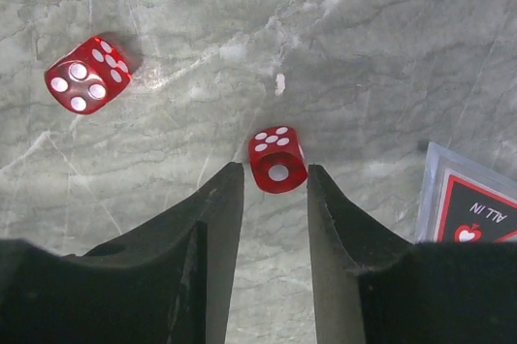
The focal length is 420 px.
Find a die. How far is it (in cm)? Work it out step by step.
Location: (276, 159)
Edge pixels: (268, 128), (284, 192)
Apparent span = sqrt((284 - 268)**2 + (192 - 128)**2) = 66 px
True span ~ 2.3 cm
Depth = focal length * true span / apparent span = 420 * 2.3 / 66 = 14.6 cm
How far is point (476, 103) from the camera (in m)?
0.155
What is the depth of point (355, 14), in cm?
13.6
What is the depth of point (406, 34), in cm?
14.0
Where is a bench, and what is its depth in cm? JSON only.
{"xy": [452, 5], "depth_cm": 13.7}
